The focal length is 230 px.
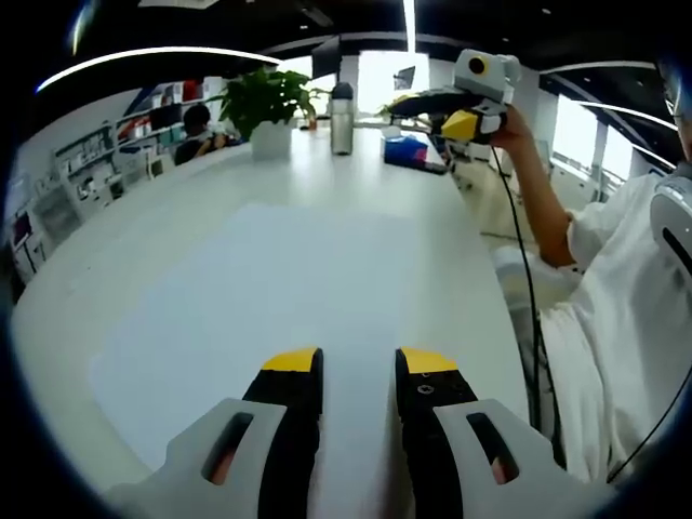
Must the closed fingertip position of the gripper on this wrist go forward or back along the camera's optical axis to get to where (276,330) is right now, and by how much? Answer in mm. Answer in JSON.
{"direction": "forward", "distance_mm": 31}

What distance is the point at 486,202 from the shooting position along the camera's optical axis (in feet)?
8.675

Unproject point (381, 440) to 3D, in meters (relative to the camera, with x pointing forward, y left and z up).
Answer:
(0.095, -0.014, -0.103)

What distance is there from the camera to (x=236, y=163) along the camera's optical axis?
2.207ft

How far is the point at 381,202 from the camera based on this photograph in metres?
0.355

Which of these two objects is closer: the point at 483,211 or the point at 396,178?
the point at 396,178

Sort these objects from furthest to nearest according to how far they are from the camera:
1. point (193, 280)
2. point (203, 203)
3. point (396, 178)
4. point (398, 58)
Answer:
point (398, 58) → point (396, 178) → point (203, 203) → point (193, 280)

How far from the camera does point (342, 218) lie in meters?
0.305

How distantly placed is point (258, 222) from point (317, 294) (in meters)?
0.166

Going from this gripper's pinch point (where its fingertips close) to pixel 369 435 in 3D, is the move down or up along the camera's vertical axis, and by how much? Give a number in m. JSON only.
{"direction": "down", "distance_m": 0.050}

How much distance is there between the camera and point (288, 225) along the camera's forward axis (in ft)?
0.944

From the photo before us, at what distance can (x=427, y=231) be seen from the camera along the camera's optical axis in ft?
0.927

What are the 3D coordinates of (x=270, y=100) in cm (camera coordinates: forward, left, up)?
(53.1, 25.3, 45.5)

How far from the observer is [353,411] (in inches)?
4.30

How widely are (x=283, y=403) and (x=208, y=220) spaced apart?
344mm

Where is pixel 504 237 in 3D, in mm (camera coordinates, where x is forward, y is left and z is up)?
(1925, -1463, 163)

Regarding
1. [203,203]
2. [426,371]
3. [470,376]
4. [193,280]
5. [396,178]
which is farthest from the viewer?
[396,178]

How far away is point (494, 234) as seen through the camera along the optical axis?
196.7 cm

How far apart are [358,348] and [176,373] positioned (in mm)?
139

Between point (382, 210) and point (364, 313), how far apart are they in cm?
19.5

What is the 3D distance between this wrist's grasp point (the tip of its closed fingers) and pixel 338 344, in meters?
0.029

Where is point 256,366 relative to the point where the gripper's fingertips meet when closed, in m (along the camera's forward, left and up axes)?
(0.005, 0.064, -0.024)

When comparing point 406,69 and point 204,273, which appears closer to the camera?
point 204,273

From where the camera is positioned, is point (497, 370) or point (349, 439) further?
point (497, 370)

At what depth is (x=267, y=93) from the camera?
1.688 feet

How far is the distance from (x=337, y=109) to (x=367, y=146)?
0.267m

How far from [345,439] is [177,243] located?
0.317 metres
